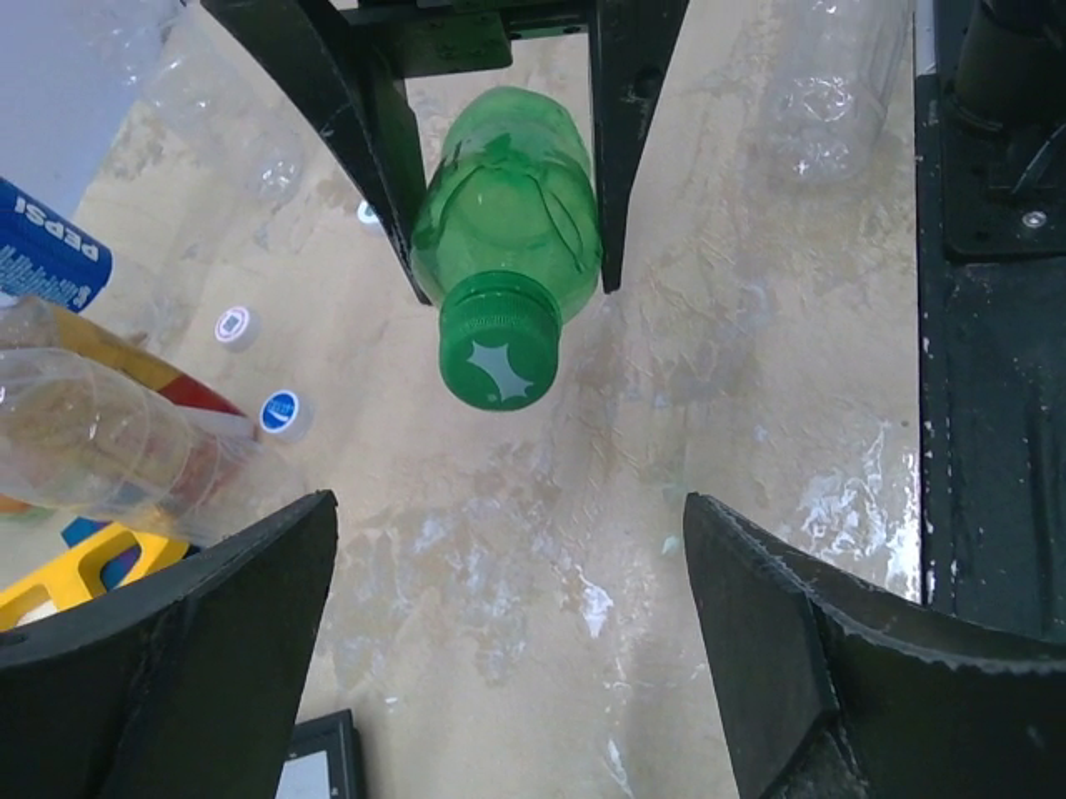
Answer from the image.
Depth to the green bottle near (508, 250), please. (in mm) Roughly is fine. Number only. 177
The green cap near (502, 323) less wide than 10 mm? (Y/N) N
